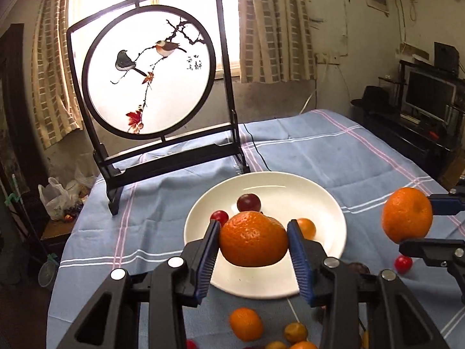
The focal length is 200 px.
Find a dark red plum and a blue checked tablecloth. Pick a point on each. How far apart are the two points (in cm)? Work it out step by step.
Dark red plum: pixel (248, 202), depth ≈ 32.9 cm
Blue checked tablecloth: pixel (320, 158), depth ≈ 49.4 cm
Difference across the image ≈ 20.5 cm
Depth difference = 49.4 - 32.9 = 16.5 cm
Total distance = √(difference across the image² + depth difference²) = √(20.5² + 16.5²) = 26.3 cm
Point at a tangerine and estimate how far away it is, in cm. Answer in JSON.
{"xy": [246, 323], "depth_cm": 17.2}
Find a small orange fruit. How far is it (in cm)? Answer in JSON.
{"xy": [306, 227], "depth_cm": 27.8}
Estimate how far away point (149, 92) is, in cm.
34.8
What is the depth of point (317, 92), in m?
1.147
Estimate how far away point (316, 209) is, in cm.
33.8
